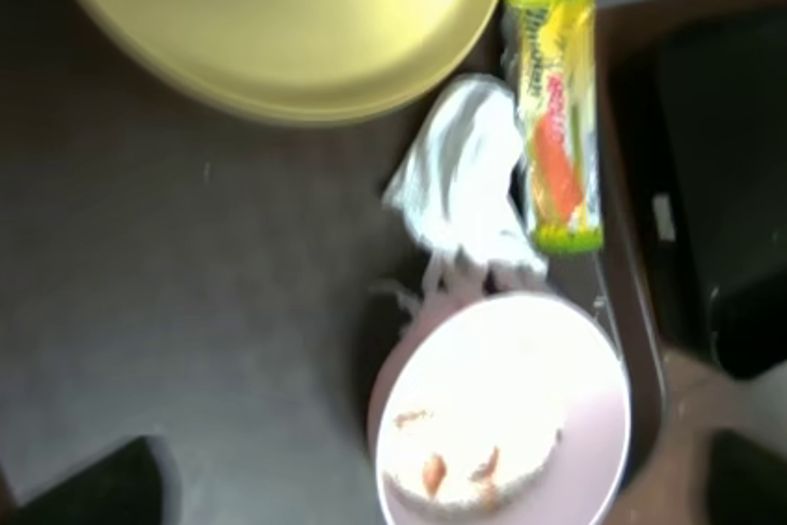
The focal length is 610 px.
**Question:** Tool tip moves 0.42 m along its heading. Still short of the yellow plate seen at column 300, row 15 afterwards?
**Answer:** no

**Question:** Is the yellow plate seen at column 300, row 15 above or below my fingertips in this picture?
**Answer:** above

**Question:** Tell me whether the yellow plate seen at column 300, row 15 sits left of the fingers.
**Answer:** yes

